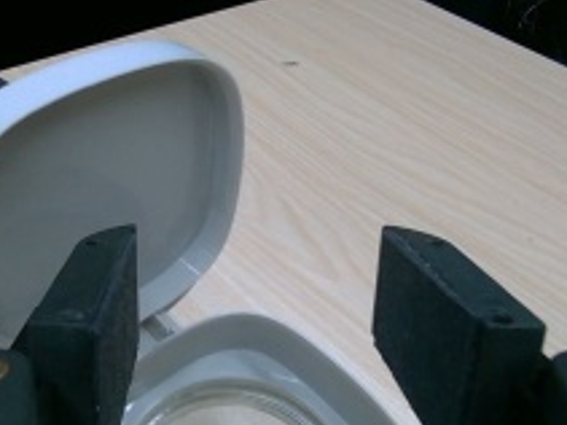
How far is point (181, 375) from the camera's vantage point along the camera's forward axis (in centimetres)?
16.9

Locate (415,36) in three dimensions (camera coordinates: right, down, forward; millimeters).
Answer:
(119, -162, 564)

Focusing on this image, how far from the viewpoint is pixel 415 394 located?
91mm

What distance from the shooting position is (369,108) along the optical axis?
0.459 metres

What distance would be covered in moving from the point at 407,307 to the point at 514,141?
15.58 inches

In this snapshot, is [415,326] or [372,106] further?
[372,106]

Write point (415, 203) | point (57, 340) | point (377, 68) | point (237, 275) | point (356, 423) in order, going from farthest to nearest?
1. point (377, 68)
2. point (415, 203)
3. point (237, 275)
4. point (356, 423)
5. point (57, 340)

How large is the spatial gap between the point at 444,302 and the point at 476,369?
10 millimetres

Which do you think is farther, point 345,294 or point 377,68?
point 377,68

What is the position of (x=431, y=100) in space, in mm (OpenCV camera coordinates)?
(114, -87, 480)

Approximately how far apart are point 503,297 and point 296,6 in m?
0.545

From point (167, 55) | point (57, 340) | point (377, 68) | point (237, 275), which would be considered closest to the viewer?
point (57, 340)

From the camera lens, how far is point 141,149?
0.452 feet

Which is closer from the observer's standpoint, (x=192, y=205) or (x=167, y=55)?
(x=167, y=55)

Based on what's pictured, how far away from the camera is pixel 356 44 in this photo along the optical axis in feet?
1.762

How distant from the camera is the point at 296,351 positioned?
16.8cm

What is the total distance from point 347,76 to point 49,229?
1.288 feet

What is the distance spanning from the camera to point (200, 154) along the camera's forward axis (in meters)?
0.151

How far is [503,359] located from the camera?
0.075 meters

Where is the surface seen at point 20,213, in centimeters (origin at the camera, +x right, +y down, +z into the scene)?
(-5.8, 0.0, 12.3)

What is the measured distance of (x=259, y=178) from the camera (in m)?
0.378

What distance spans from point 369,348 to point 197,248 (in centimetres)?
15.0

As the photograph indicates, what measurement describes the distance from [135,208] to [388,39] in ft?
1.494
